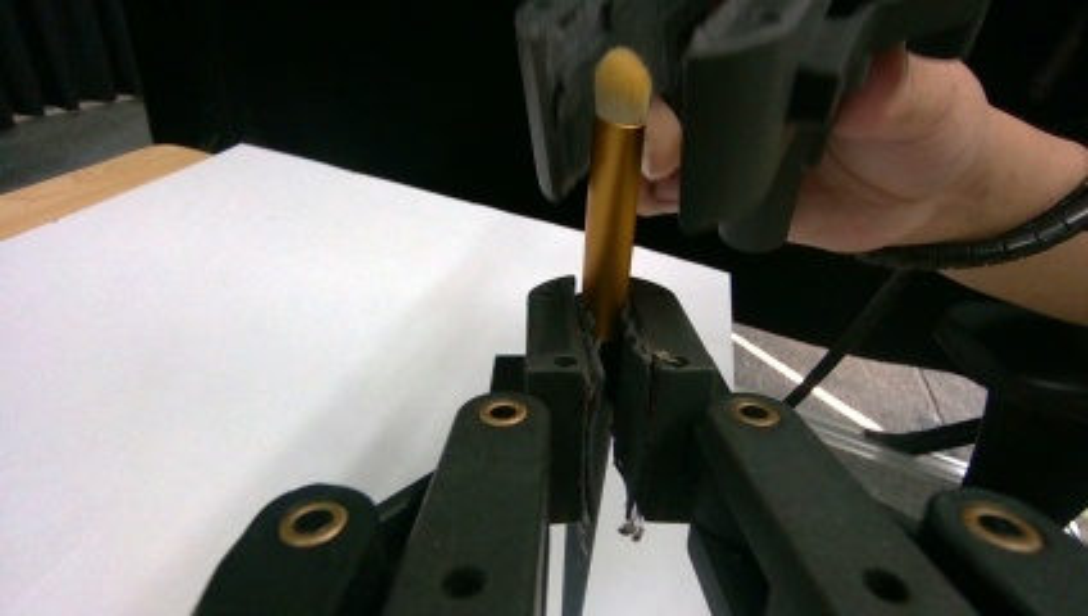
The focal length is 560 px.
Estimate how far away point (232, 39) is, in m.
1.201
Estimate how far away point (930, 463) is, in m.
1.277
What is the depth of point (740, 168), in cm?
7.1
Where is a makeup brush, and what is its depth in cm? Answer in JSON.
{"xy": [622, 83], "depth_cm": 7.6}
